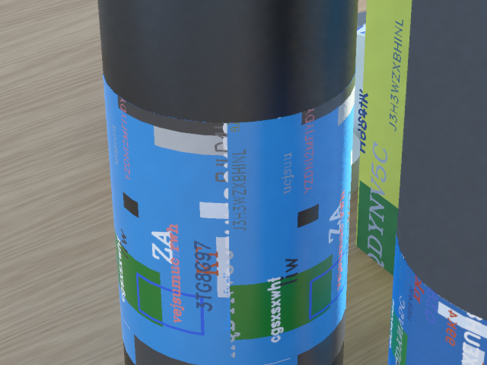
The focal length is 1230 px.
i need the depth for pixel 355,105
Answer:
66.9 cm
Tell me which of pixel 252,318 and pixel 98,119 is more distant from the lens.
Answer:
pixel 98,119
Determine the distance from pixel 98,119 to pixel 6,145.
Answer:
5.8 cm
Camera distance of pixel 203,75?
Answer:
38.3 cm
